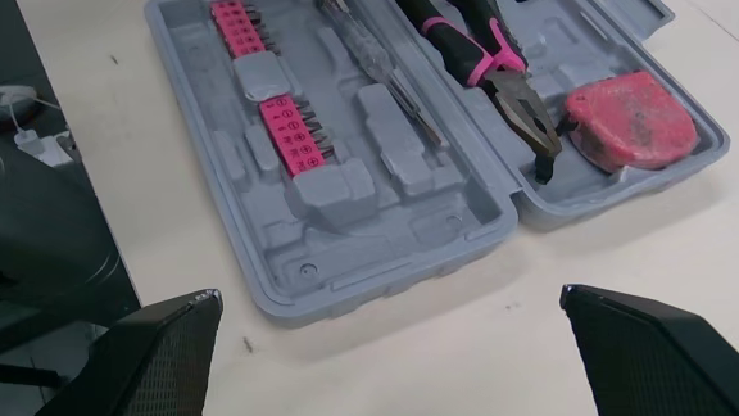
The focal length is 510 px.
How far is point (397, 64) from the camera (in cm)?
26.7
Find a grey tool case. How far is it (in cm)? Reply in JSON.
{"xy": [329, 235], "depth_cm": 22.2}
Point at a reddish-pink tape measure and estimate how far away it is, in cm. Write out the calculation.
Pixel: (630, 121)
Endpoints: (571, 139), (687, 110)
Apparent size = sqrt((687 - 571)^2 + (139 - 110)^2) = 120 px
Real size ≈ 6.3 cm
Depth = focal length * real size / apparent size = 510 * 6.3 / 120 = 26.8 cm
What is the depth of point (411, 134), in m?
0.246
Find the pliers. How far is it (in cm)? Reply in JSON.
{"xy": [484, 57], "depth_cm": 26.5}
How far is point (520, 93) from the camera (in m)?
0.263
